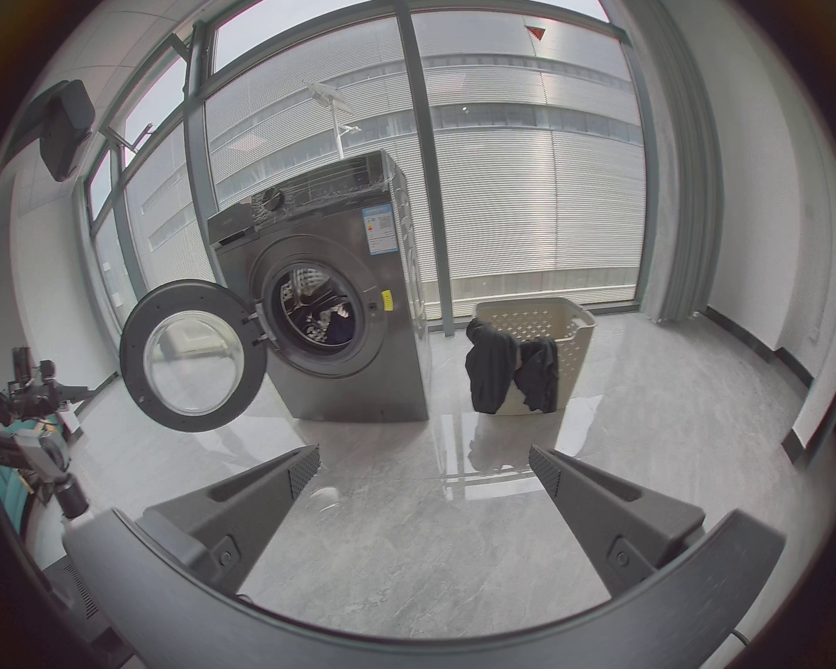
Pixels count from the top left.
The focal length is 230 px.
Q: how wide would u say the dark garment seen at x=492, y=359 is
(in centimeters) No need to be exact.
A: around 14 centimeters
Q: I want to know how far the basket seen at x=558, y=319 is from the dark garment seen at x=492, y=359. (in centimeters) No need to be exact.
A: around 41 centimeters
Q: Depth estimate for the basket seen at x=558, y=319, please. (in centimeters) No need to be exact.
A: around 79 centimeters
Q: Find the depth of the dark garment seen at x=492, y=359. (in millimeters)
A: around 597 millimeters
